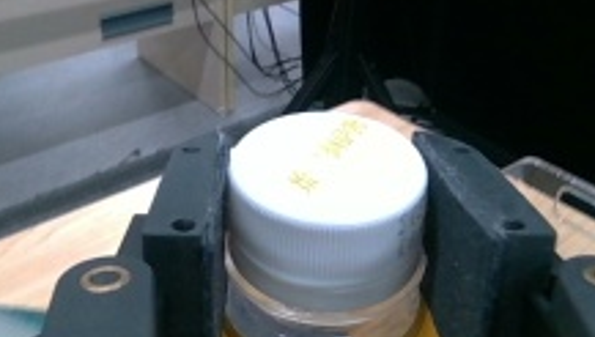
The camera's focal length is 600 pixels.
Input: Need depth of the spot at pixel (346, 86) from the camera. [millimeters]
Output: 1689 millimeters
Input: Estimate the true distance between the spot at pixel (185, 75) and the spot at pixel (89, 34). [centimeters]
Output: 52.7 centimeters
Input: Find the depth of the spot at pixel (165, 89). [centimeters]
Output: 203.8 centimeters
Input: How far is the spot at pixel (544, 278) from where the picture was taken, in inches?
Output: 2.8 inches
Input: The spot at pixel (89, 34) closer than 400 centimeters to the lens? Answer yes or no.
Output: yes
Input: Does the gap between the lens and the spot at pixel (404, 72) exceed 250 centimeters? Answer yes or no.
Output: no
